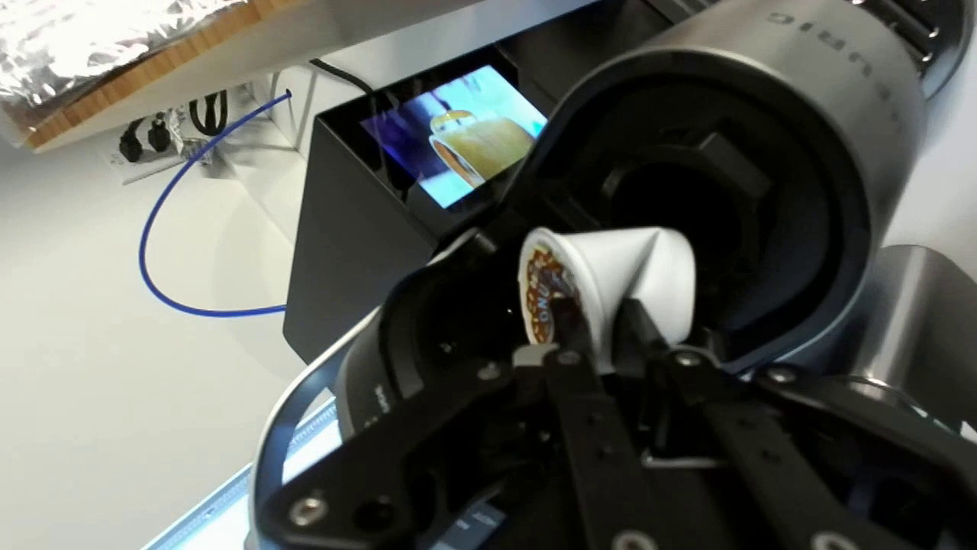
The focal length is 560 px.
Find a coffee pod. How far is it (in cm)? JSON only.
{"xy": [598, 268], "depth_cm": 16.2}
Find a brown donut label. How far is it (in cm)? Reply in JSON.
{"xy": [551, 281], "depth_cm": 18.4}
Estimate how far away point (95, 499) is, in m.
0.67
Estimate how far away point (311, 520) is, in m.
0.08
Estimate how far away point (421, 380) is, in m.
0.17
